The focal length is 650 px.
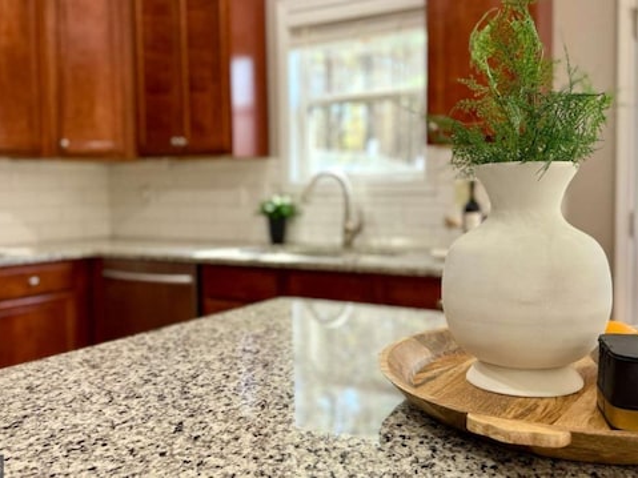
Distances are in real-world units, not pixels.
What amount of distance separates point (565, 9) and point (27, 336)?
9.68 feet

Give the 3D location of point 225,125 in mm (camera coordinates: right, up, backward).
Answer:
(-483, 589, -3404)

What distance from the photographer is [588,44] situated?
9.29 ft

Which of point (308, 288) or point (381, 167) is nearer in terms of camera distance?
point (308, 288)

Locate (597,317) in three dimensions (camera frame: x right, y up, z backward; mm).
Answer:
(350, -99, -793)

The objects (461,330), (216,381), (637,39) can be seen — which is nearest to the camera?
(461,330)

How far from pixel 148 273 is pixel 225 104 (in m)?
0.95

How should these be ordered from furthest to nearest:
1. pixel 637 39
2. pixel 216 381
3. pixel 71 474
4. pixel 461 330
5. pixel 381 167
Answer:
pixel 381 167 → pixel 637 39 → pixel 216 381 → pixel 461 330 → pixel 71 474

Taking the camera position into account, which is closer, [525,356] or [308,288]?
[525,356]

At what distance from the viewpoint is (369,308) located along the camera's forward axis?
1641mm

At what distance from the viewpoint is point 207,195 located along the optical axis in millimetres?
3937

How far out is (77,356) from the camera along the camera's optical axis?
1.19 meters

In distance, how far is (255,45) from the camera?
3537 millimetres

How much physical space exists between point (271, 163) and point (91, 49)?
1.14 meters

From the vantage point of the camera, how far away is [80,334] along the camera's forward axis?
349 cm

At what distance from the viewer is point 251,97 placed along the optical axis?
352cm

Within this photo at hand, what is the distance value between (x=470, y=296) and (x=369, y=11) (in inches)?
110

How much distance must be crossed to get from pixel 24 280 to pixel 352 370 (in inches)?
100

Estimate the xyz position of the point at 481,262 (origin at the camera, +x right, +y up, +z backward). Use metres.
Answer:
(0.20, -0.03, -0.80)

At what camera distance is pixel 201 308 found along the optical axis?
319cm

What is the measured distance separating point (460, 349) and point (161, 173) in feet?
10.9

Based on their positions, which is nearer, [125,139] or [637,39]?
[637,39]

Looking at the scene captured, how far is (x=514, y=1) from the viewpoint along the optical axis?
33.3 inches
